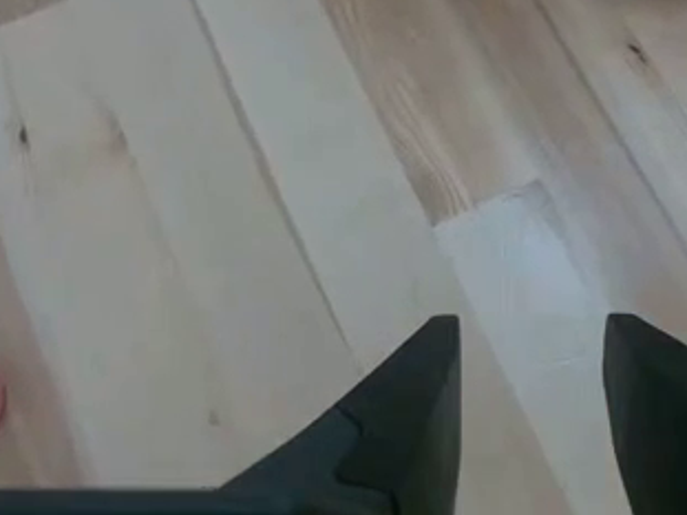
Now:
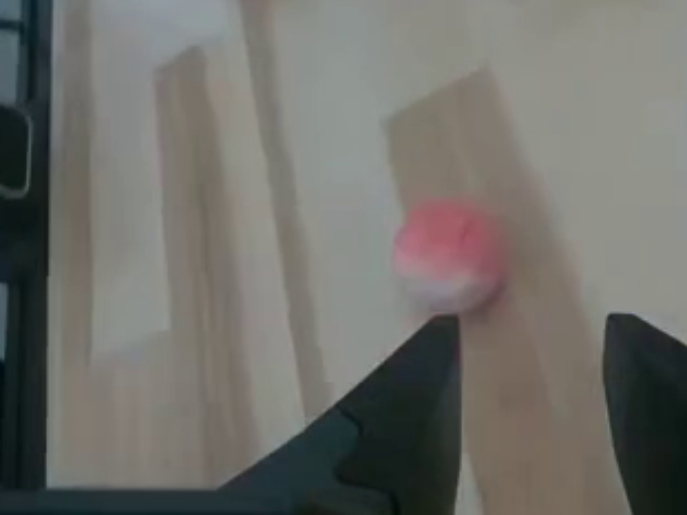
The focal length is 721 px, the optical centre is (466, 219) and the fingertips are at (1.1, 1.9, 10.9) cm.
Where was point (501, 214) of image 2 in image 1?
[3, 361]
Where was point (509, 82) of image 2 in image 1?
[13, 236]
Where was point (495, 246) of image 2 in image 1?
out of view
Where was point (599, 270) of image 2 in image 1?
[87, 400]
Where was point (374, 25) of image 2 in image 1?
out of view
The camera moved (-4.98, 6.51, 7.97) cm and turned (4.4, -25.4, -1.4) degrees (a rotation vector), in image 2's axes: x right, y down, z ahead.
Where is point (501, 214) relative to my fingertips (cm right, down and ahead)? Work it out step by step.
Same point in image 1: (3, 361)
Lens distortion: small
With the camera's turn undone = (3, 361) rotated by (-4.4, 25.4, 1.4) degrees = (367, 387)
Parallax in y = 387 - 214 = 173 px
Pixels from centre = 387 - 219 = 168 px
Depth = (focal length * move down - pixels from centre * move ahead) / parallax = (721 * 6.51 - 168 * 7.97) / 173 = (4693.71 - 1338.96) / 173 = 3354.75 / 173 = 19.4 cm
Right of the camera = (x - centre x) * depth / focal length = (501 - 466) * 19.4 / 721 = 0.9 cm
Down from the camera = (y - centre y) * depth / focal length = (214 - 219) * 19.4 / 721 = -0.1 cm
From the fingertips = (right, down, depth) - fingertips = (0.9, -0.1, 19.4) - (1.1, 1.9, 10.9) = (-0.2, -2.0, 8.5) cm
Between the fingers? no
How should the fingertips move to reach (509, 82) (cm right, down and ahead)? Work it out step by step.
Same point in image 1: (13, 236)
Lens distortion: small
With the camera's turn undone = (13, 236) rotated by (-4.4, 25.4, 1.4) degrees = (379, 280)
Parallax in y = 280 - 82 = 198 px
Pixels from centre = 280 - 219 = 61 px
Depth = (focal length * move down - pixels from centre * move ahead) / parallax = (721 * 6.51 - 61 * 7.97) / 198 = (4693.71 - 486.17) / 198 = 4207.54 / 198 = 21.3 cm
Right of the camera = (x - centre x) * depth / focal length = (509 - 466) * 21.3 / 721 = 1.3 cm
Down from the camera = (y - centre y) * depth / focal length = (82 - 219) * 21.3 / 721 = -4.0 cm
From the fingertips = (right, down, depth) - fingertips = (1.3, -4.0, 21.3) - (1.1, 1.9, 10.9) = (0.2, -5.9, 10.4) cm
Between the fingers? no
